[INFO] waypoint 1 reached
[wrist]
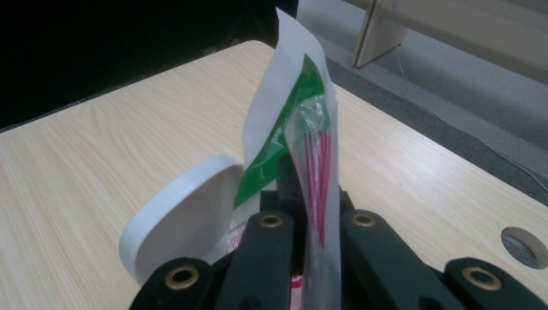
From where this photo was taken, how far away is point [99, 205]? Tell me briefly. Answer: Around 0.307 m.
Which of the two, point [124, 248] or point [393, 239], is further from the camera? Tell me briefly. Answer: Point [124, 248].
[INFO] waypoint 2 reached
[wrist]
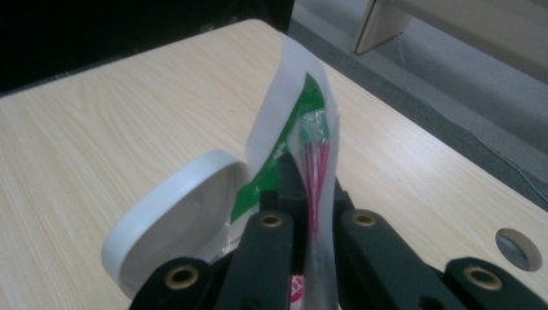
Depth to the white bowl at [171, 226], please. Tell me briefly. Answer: 0.113 m from the camera.
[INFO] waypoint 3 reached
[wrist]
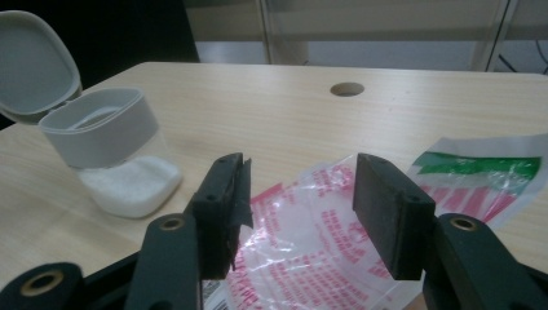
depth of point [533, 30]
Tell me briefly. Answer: Estimated at 1.249 m.
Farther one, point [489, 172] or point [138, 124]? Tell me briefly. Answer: Point [138, 124], it's more distant.
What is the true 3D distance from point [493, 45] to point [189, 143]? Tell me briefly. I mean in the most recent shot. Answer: About 1.610 m.
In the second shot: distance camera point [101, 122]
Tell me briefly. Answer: Around 0.345 m.
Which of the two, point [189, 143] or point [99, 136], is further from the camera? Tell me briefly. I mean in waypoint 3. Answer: Point [189, 143], by depth.
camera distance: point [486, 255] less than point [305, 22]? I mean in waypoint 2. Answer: Yes.
